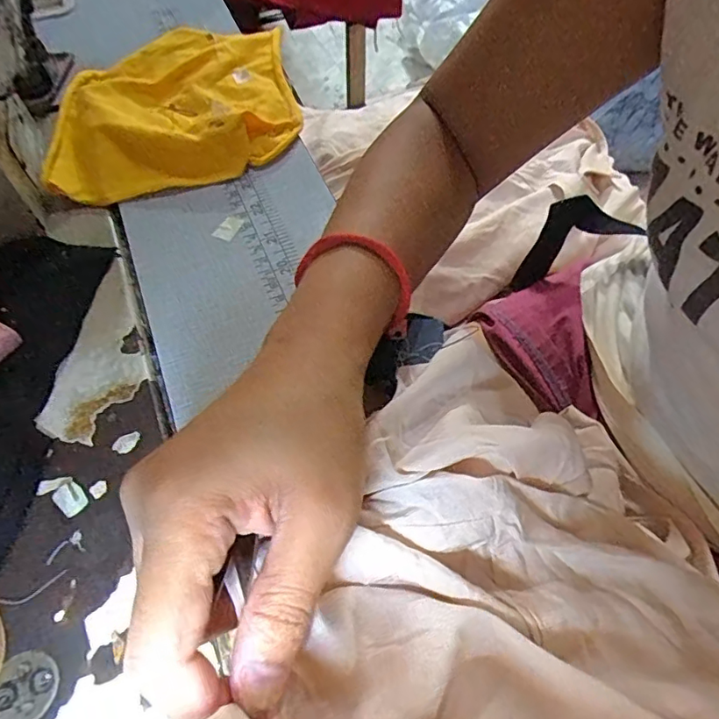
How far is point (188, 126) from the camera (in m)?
0.35
